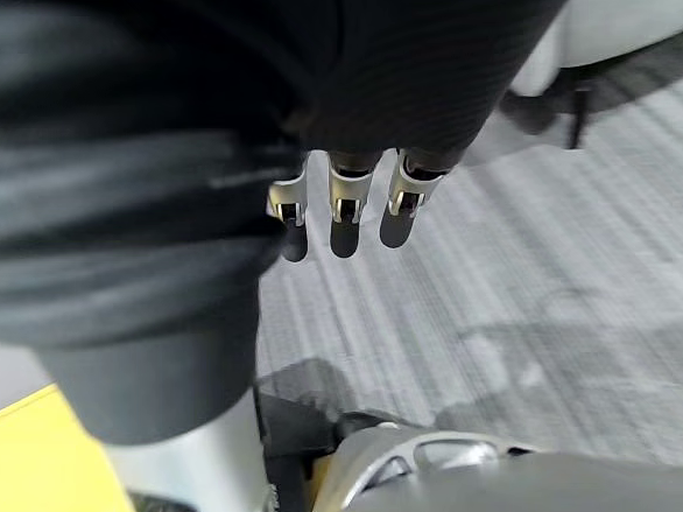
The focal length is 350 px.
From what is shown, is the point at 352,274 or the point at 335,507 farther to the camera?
the point at 352,274

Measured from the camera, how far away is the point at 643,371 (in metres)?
0.46

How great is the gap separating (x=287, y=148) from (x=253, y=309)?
29 millimetres

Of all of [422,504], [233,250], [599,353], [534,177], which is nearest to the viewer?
[233,250]

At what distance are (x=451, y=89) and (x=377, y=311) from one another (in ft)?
1.95

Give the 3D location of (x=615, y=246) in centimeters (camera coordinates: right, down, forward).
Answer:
(40.1, -1.3, 53.4)

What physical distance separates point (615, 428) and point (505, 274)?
0.24m

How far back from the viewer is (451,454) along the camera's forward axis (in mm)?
165

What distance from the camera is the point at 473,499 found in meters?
0.13

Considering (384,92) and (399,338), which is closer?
(384,92)

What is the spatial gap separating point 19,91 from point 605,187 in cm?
70.1

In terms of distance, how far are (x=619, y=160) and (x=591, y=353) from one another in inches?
12.27

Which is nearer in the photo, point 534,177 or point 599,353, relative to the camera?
point 599,353

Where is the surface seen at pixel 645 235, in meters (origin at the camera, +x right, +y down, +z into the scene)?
(0.435, -0.029, 0.525)

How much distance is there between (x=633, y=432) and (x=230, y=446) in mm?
574

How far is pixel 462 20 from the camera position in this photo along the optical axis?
0.183 ft

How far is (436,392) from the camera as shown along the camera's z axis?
0.55 meters

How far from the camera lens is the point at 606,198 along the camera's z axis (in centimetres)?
56.4

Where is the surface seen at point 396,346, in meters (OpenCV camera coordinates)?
(0.095, 0.158, 0.606)

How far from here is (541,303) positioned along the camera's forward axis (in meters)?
0.54

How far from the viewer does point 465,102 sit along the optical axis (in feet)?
0.25

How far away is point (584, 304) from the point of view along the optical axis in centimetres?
52.1

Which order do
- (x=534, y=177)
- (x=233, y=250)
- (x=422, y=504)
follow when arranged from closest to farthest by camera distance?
(x=233, y=250) < (x=422, y=504) < (x=534, y=177)
